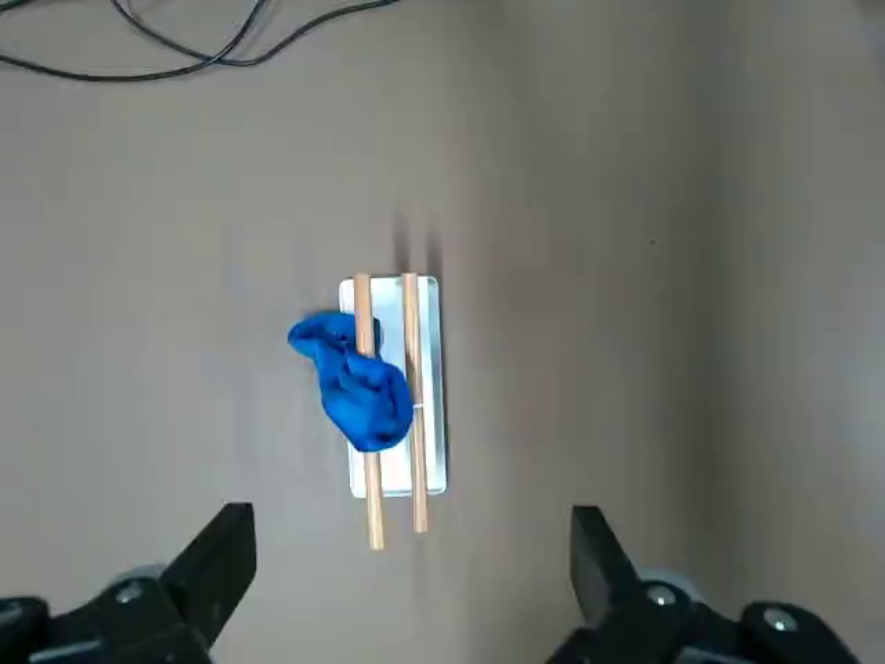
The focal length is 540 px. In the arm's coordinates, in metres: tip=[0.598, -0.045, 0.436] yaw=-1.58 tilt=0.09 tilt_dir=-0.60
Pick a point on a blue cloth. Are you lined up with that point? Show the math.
Blue cloth: pixel (367, 397)
Spot straight below the gripper: (423, 376)
Error right in the picture ~ -0.046 m
Error up in the picture ~ -0.010 m
Picture right, in the arm's axes = (cos(yaw), sin(yaw)) = (cos(-1.58), sin(-1.58)) = (-0.009, -1.000)
Picture up, in the arm's axes = (-sin(yaw), cos(yaw)) = (1.000, -0.009)
Move = error right * picture right + error up * picture up = -0.046 * (-0.009, -1.000) + (-0.010) * (1.000, -0.009) = (-0.010, 0.046) m
Goal = tip + move = (0.598, -0.045) + (-0.010, 0.046) = (0.588, 0.001) m
Length of the move = sqrt((-0.010)**2 + 0.046**2) = 0.047 m
Lined up (within 0.02 m)? 0.047 >= 0.02, so no
